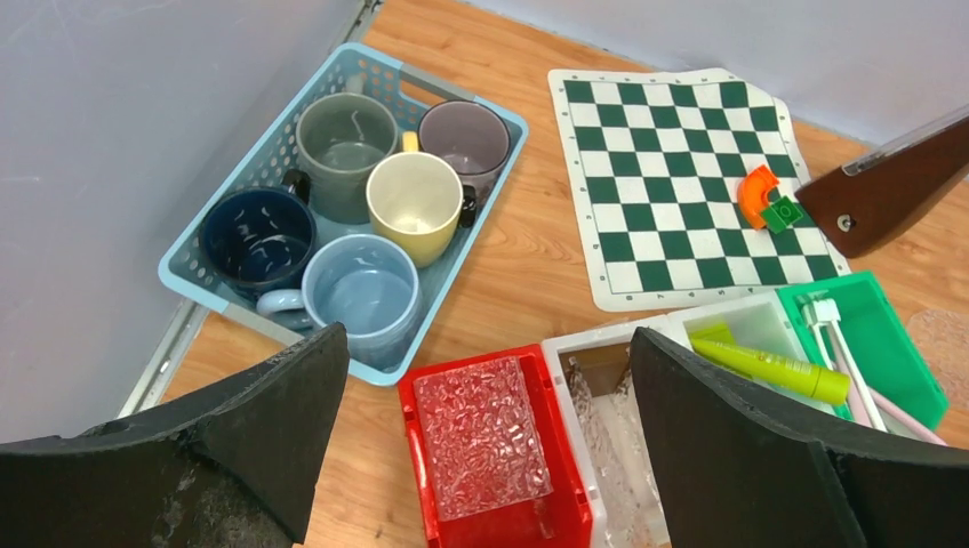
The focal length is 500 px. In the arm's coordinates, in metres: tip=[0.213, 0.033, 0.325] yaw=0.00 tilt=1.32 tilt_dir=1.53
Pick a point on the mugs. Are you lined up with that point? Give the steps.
Mugs: at (413, 206)
Where the gripper would land if lowered straight down: (440, 433)
Error right in the image ~ -0.034 m
Error up in the image ~ 0.212 m
Image right, in the arm's axes = (cos(yaw), sin(yaw)) = (cos(0.00), sin(0.00)) = (1.000, 0.000)
Image up, in the arm's axes = (-sin(yaw), cos(yaw)) = (0.000, 1.000)
Move = error right * image right + error up * image up = -0.034 * (1.000, 0.000) + 0.212 * (0.000, 1.000) = (-0.034, 0.212) m
New position = tip + move = (0.213, 0.033) + (-0.034, 0.212) = (0.179, 0.245) m
Length of the move = sqrt((-0.034)**2 + 0.212**2) = 0.215 m
Lined up (within 0.02 m)? 0.215 >= 0.02, so no
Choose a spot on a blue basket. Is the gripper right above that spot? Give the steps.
Blue basket: at (211, 280)
Where the gripper would land if lowered straight down: (440, 433)
Error right in the image ~ -0.189 m
Error up in the image ~ 0.117 m
Image right, in the arm's axes = (cos(yaw), sin(yaw)) = (cos(0.00), sin(0.00)) = (1.000, 0.000)
Image up, in the arm's axes = (-sin(yaw), cos(yaw)) = (0.000, 1.000)
Move = error right * image right + error up * image up = -0.189 * (1.000, 0.000) + 0.117 * (0.000, 1.000) = (-0.189, 0.117) m
New position = tip + move = (0.213, 0.033) + (-0.189, 0.117) = (0.024, 0.150) m
Length of the move = sqrt((-0.189)**2 + 0.117**2) = 0.222 m
Lined up (within 0.02 m)? 0.222 >= 0.02, so no
